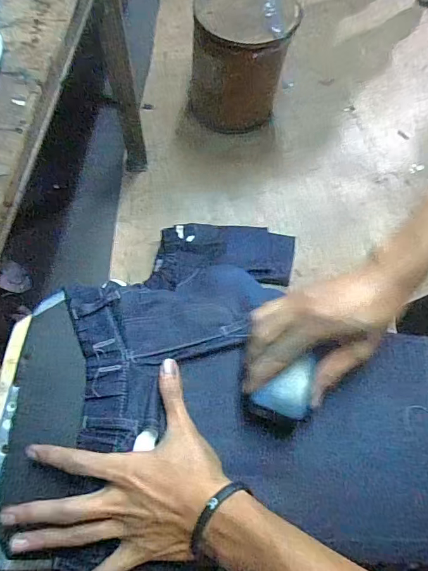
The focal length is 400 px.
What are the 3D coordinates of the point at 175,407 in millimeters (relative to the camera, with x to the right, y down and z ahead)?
(-37, 112, 365)

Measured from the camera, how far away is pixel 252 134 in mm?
1709

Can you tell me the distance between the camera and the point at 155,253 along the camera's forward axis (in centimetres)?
142.5

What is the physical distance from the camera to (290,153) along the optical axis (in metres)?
1.681

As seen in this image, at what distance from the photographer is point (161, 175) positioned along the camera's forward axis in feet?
5.249

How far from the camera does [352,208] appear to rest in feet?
5.068

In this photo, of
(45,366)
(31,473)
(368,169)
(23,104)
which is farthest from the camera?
(368,169)

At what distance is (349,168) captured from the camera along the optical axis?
5.383 feet

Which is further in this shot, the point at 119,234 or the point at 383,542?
the point at 119,234

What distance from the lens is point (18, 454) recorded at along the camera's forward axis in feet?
1.169

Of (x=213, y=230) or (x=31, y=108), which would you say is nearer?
(x=31, y=108)

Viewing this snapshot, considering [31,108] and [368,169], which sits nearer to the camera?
[31,108]

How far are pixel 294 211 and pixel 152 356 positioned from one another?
1.236 meters

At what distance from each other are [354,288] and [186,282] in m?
1.008

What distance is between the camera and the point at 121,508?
31.9 cm

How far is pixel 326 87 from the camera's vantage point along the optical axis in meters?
1.771

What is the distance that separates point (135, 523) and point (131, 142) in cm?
138.2

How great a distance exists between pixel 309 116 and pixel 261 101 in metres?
0.225

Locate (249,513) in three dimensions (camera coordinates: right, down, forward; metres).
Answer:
(0.025, 0.170, 0.303)

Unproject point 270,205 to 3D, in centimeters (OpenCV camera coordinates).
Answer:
(21.2, -30.9, 153.3)

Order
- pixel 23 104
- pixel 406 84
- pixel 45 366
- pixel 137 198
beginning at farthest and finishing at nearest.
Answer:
pixel 406 84
pixel 137 198
pixel 23 104
pixel 45 366

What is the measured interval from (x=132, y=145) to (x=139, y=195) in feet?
0.634

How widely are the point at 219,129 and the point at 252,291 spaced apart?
0.785 metres
